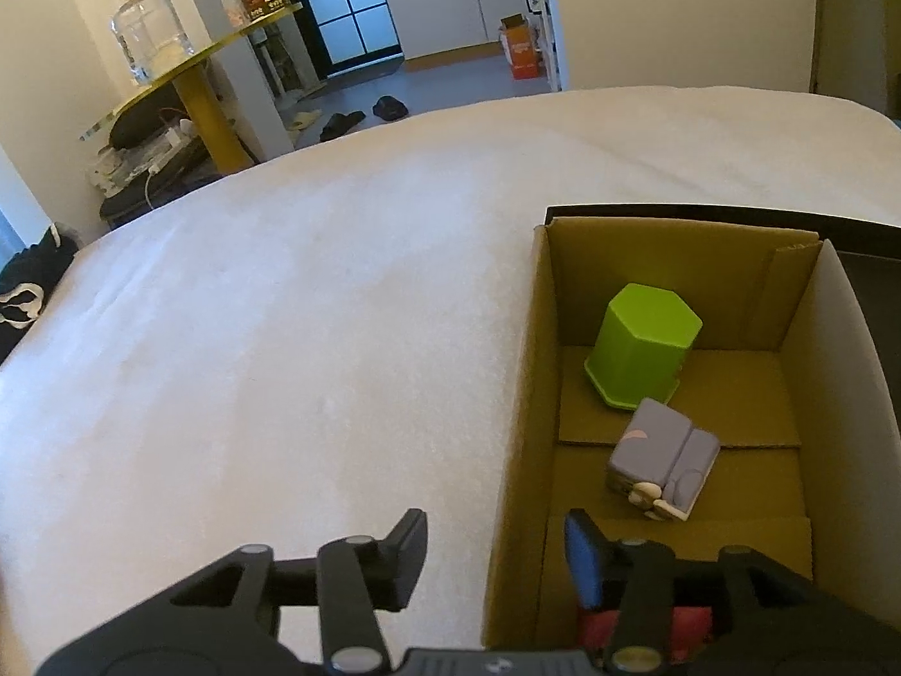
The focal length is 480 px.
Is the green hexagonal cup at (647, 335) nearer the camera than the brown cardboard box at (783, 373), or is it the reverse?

green hexagonal cup

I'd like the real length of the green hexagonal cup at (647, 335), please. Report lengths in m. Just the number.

0.067

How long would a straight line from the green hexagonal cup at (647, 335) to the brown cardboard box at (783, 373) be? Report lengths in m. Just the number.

0.107

